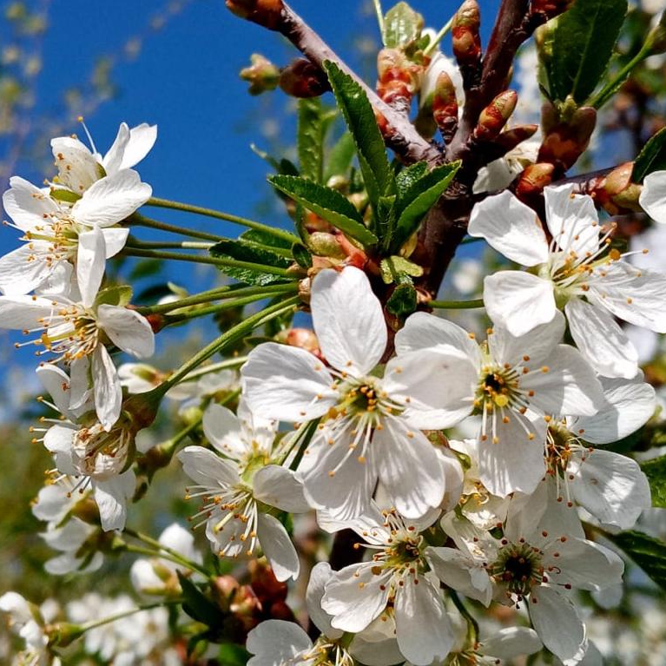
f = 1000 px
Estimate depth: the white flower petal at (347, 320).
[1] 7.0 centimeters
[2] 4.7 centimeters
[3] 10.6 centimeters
[3] 10.6 centimeters
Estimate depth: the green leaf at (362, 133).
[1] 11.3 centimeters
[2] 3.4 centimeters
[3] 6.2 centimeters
[1] 11.3 centimeters
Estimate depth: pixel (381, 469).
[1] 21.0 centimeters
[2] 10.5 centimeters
[2] 10.5 centimeters
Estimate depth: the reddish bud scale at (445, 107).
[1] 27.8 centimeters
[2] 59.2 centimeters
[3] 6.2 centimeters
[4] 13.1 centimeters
[4] 13.1 centimeters
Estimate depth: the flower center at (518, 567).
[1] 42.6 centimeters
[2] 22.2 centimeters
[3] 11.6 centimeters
[3] 11.6 centimeters
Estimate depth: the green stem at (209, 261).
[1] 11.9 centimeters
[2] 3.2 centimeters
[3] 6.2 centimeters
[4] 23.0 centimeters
[1] 11.9 centimeters
